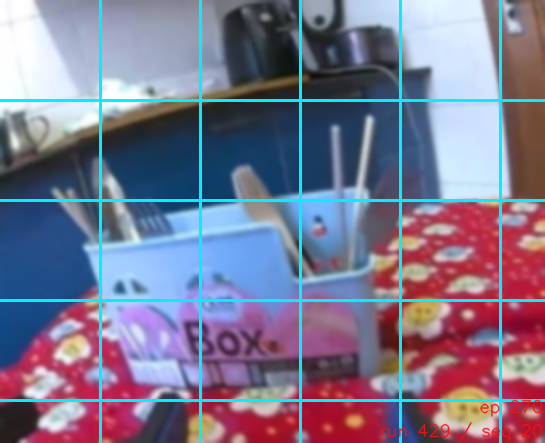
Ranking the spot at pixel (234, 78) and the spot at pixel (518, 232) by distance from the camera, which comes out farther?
the spot at pixel (234, 78)
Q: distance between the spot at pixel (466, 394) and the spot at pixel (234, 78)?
128.4 cm
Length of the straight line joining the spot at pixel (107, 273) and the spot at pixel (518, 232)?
38.8 cm
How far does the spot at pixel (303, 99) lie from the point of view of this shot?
109.1 cm
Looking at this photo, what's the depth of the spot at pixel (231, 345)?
26.9 cm
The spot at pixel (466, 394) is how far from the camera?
21.0 cm
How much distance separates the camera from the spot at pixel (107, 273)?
28.4 cm
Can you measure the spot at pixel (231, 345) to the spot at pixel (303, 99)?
91.6 cm
